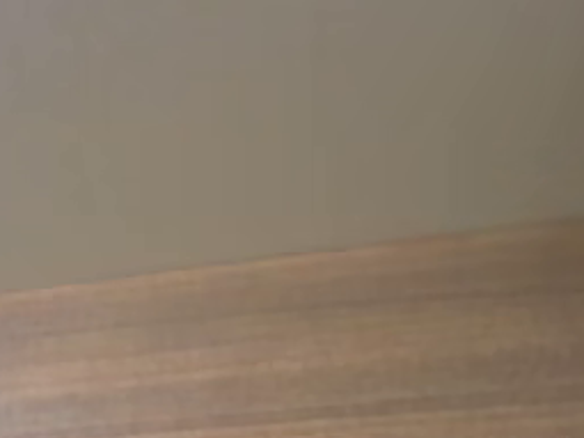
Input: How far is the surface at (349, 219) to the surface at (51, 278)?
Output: 10.7 in
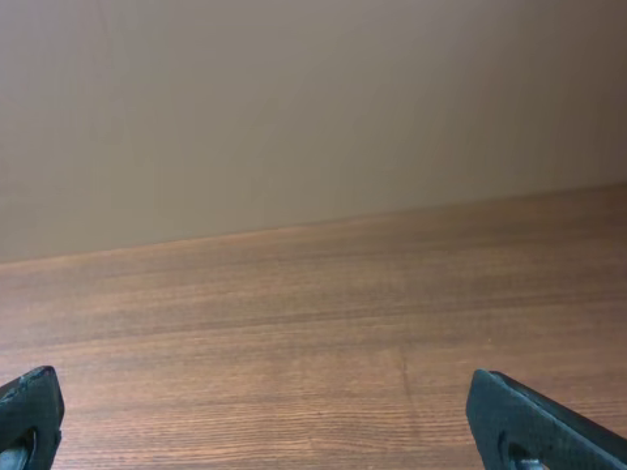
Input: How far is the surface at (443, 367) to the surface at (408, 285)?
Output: 4.8 in
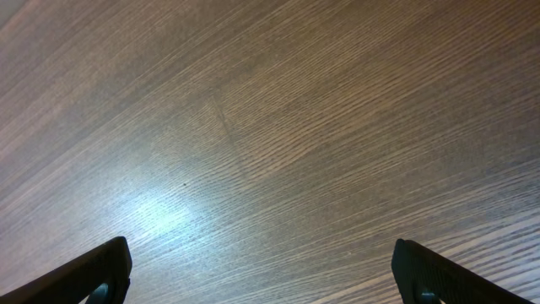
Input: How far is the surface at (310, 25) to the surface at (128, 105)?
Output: 8.7 in
